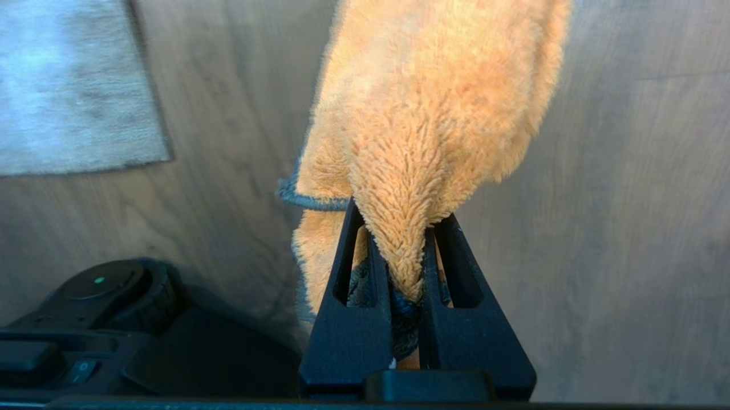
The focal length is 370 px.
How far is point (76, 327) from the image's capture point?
378mm

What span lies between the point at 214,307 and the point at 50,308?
0.191 m

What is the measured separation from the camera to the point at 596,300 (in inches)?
20.95

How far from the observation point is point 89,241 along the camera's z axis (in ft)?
1.630

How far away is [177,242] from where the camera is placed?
0.496 meters

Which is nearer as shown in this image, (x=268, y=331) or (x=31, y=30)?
(x=31, y=30)

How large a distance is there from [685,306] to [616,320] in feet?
0.330

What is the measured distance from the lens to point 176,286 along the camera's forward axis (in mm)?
528

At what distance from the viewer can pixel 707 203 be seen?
1.516 ft

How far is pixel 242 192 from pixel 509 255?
0.366m

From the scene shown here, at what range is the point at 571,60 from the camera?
0.389m

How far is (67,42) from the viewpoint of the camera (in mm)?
372

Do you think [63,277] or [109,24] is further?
[63,277]

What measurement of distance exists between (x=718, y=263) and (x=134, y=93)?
31.03 inches

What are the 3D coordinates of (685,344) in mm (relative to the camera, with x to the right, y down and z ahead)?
(516, 226, 569)

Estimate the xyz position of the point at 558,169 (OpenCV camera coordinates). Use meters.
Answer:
(0.241, -0.042, 0.444)

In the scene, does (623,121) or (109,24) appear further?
(623,121)
